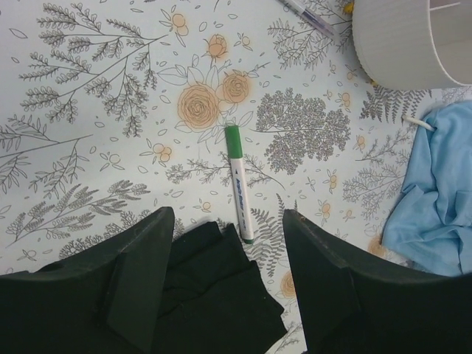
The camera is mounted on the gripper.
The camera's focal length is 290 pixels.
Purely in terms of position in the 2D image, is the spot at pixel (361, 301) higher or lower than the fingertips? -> Lower.
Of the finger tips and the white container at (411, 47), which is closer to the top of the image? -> The white container at (411, 47).
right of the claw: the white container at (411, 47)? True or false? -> True.
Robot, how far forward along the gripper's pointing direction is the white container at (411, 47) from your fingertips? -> Approx. 16.8cm.
